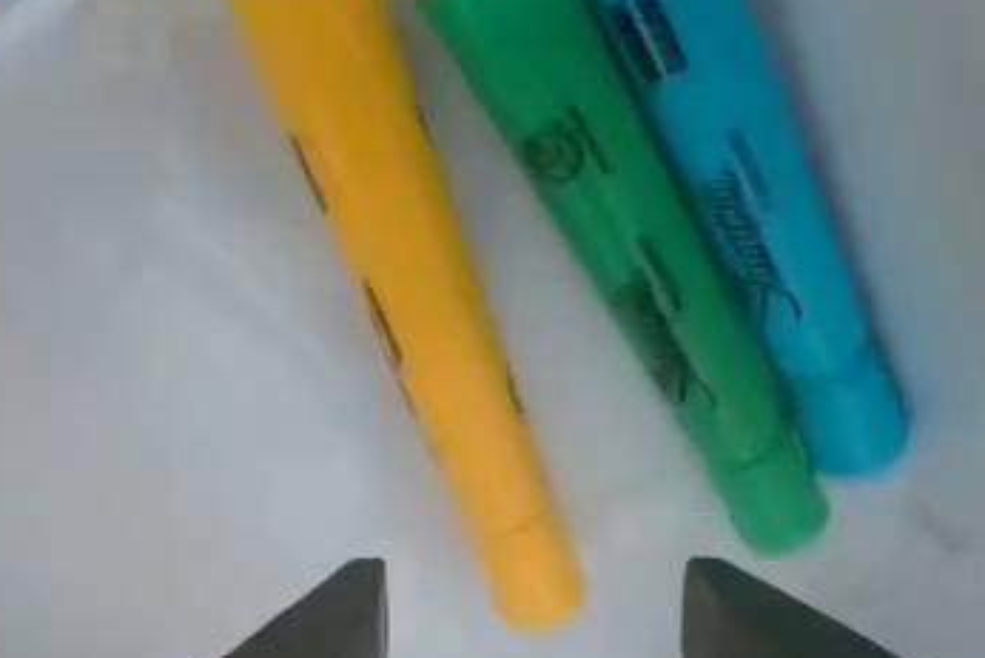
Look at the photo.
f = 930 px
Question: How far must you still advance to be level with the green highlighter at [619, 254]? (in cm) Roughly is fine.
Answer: 4 centimetres

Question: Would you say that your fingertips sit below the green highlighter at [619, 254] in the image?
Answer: yes

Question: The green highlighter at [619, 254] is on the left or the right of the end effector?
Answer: right

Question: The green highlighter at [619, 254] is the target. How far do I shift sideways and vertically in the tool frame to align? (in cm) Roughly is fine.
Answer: right by 1 centimetre, then up by 3 centimetres

